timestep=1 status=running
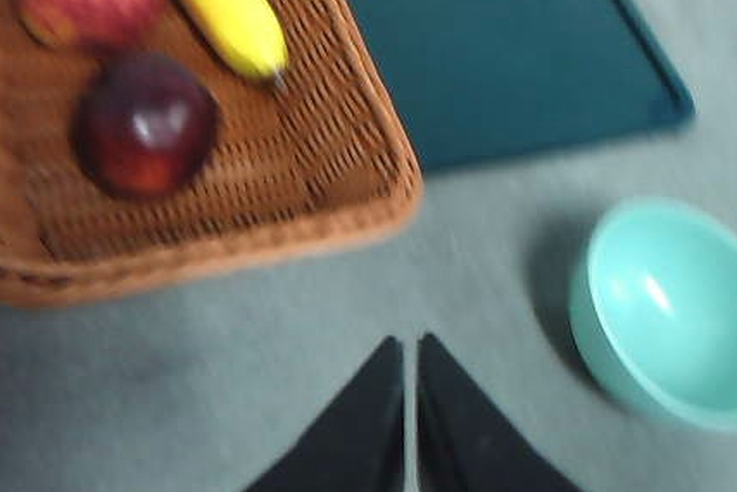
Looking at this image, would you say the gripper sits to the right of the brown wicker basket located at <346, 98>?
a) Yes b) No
a
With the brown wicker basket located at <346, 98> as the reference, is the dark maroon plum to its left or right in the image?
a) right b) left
b
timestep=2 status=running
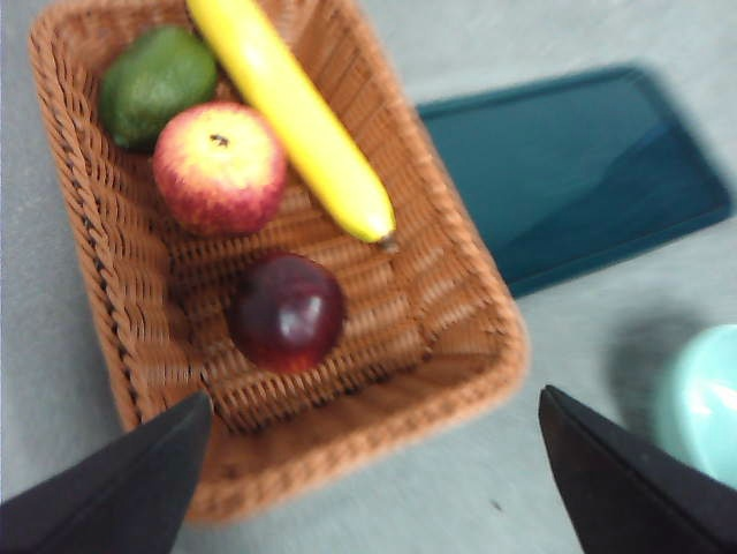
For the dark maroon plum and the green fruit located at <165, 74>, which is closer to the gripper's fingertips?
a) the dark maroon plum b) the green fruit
a
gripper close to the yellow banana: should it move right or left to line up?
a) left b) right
a
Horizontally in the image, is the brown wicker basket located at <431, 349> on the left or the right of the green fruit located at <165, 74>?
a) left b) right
b
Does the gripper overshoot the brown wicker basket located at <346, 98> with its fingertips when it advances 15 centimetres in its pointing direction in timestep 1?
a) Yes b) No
b
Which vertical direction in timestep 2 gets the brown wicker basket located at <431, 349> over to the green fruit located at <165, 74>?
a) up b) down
a
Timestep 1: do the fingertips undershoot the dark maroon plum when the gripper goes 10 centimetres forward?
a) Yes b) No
a
